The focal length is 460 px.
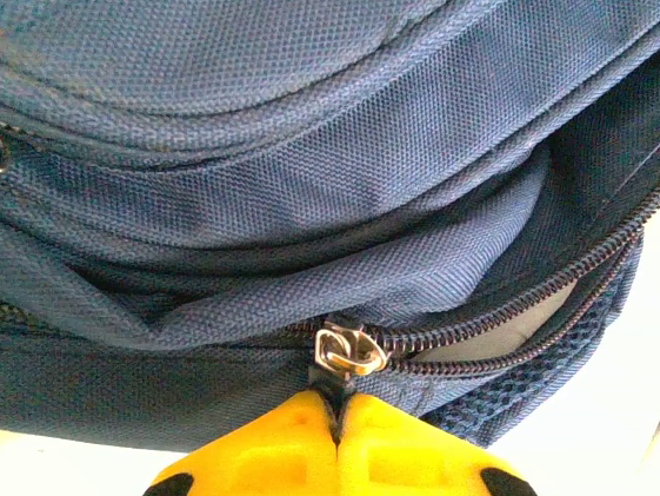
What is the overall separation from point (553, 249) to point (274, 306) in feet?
0.24

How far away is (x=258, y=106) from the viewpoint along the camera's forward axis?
7.9cm

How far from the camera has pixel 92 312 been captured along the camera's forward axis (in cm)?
7.8

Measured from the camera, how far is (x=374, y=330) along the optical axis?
96 mm

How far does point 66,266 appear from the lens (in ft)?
0.26

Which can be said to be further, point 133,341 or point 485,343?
point 485,343

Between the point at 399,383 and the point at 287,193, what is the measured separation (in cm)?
5.1

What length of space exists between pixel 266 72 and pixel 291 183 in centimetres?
2.0

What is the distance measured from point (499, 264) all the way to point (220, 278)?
0.218 ft

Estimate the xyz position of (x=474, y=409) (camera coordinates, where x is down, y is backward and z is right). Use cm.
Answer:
(4.5, -12.8, 4.1)

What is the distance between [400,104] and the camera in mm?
85

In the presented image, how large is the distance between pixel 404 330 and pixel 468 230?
26 millimetres

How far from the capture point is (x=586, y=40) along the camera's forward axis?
0.287 ft

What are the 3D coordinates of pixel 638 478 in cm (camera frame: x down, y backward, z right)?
(13.5, -26.6, 18.1)

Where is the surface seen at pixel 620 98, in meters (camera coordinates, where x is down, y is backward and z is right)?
(-0.037, -0.114, 0.072)

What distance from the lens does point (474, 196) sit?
106 mm

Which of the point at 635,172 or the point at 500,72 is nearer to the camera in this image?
the point at 500,72

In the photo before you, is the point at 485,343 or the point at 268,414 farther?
the point at 485,343

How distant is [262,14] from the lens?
7.7 centimetres

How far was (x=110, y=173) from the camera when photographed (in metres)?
0.08

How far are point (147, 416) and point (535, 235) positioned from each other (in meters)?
0.10
